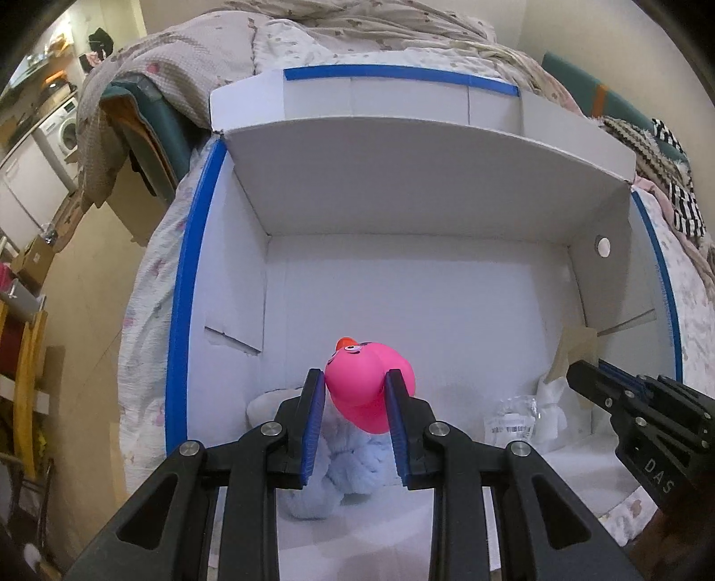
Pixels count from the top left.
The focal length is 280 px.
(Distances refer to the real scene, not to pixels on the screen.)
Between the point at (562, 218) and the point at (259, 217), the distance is 278 millimeters.
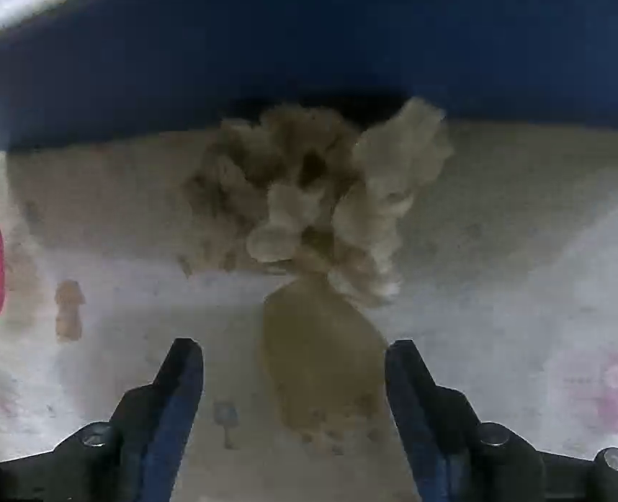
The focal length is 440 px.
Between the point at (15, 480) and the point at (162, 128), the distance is 135 millimeters.
